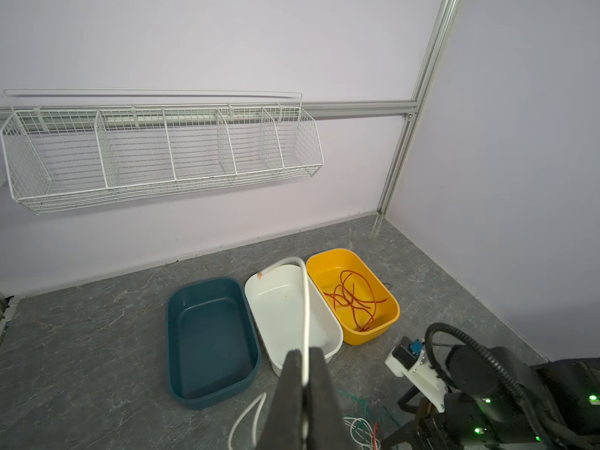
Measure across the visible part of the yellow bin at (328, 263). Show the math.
Actual size ~ 25.5 cm
Edges: (332, 249), (378, 335)
Size in the image = sqrt((378 - 332)**2 + (335 - 249)**2) = 98 px
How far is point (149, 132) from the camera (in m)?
0.56
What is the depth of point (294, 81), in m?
0.64
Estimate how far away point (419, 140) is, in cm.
88.6
